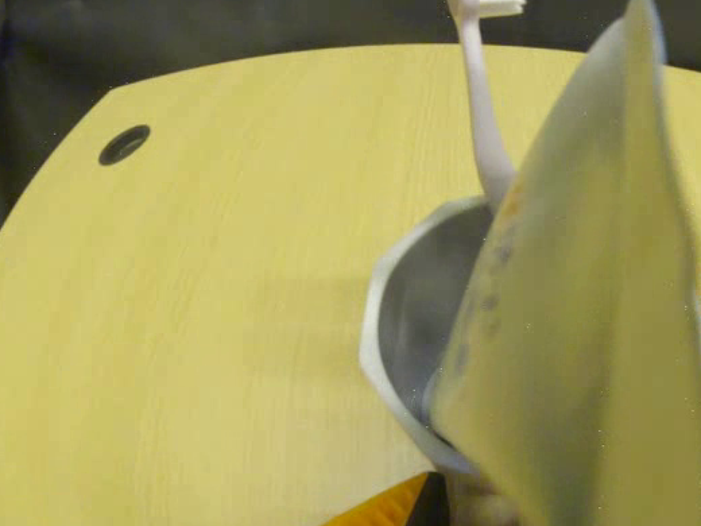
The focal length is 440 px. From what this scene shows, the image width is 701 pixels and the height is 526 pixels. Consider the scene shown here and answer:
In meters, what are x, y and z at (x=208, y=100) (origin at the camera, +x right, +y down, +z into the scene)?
(-0.165, -0.188, 0.417)

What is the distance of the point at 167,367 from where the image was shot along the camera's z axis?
229 millimetres

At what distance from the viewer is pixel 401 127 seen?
0.32 m

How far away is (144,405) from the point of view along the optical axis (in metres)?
0.22

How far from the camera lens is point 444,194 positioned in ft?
0.87

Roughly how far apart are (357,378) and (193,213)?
0.19 meters

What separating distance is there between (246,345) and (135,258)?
5.39 inches

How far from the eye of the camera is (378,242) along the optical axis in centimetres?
25.1

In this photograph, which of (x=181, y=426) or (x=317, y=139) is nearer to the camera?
(x=181, y=426)

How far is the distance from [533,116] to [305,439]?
0.30 metres

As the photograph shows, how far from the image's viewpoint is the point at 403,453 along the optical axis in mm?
178

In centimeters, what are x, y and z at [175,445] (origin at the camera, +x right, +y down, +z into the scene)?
(-10.2, 10.3, 19.9)

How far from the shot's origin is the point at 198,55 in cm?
54.7

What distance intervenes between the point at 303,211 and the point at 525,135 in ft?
0.56

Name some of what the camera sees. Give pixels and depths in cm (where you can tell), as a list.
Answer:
- white cup [407,324]
- wooden desktop [179,324]: 24.6 cm
- white toothbrush [481,81]
- pale toothpaste tube [596,378]

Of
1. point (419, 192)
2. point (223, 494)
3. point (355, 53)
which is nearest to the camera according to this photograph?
point (223, 494)

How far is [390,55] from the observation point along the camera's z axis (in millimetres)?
398

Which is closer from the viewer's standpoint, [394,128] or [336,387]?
[336,387]
